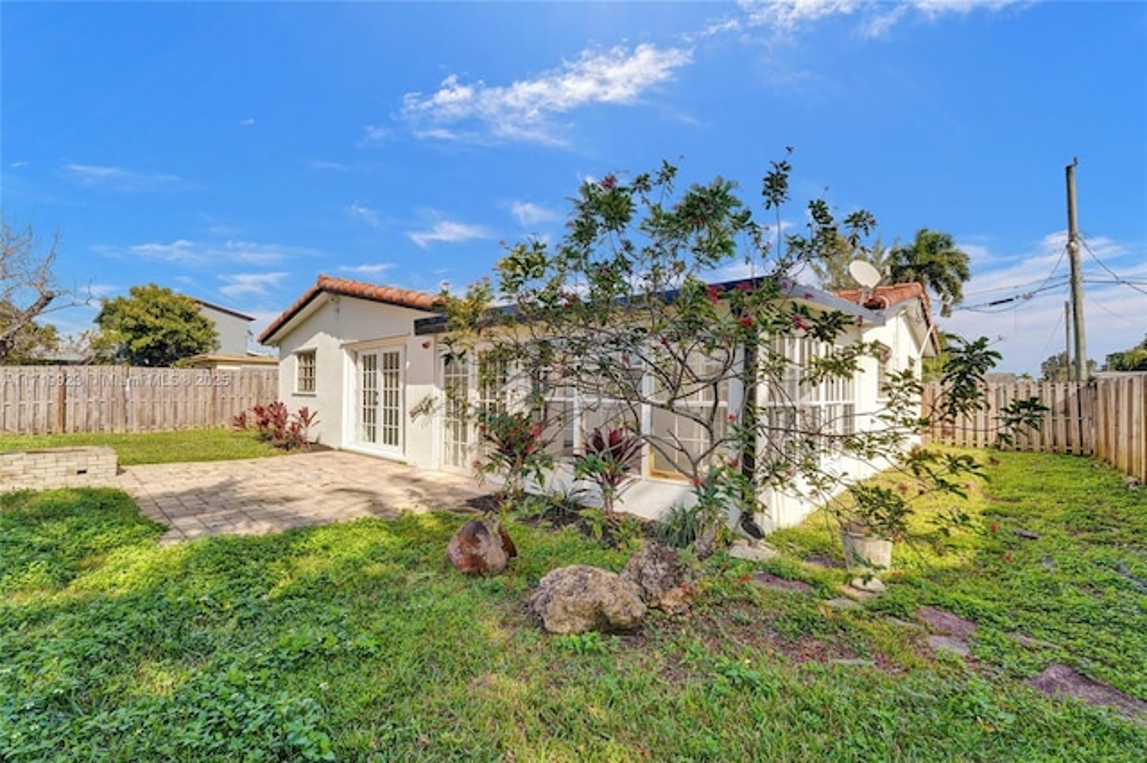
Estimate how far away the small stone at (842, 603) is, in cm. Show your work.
Endpoints: (822, 603), (863, 605)
True span ≈ 33.3 cm
Span in pixels = √((863 - 822)² + (605 - 603)²) = 41 px
Focal length ≈ 520 px
Distance = focal length · true span / span in pixels = 520 · 33.3 / 41 = 422.3 cm
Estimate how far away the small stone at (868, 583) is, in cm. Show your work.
Endpoints: (849, 583), (886, 586)
True span ≈ 32.9 cm
Span in pixels = √((886 - 849)² + (586 - 583)²) = 37 px
Distance = focal length · true span / span in pixels = 520 · 32.9 / 37 = 462.4 cm
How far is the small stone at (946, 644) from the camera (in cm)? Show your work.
Endpoints: (927, 639), (970, 650)
True span ≈ 30.2 cm
Span in pixels = √((970 - 927)² + (650 - 639)²) = 44 px
Distance = focal length · true span / span in pixels = 520 · 30.2 / 44 = 356.9 cm
